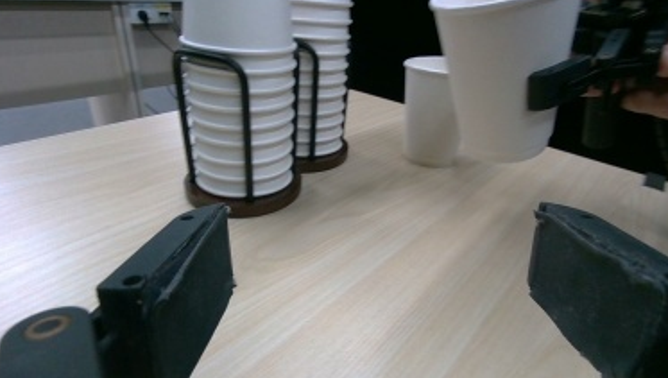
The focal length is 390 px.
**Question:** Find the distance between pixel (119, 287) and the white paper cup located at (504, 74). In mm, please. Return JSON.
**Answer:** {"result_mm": 236}

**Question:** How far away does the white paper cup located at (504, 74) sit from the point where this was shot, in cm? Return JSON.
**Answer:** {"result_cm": 23.4}

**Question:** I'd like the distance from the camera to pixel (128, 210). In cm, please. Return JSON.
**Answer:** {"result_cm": 32.8}

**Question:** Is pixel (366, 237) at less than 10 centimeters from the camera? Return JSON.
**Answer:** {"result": false}

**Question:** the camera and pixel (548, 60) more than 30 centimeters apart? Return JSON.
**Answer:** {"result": false}

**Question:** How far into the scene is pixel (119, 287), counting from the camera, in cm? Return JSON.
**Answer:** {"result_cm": 6.3}

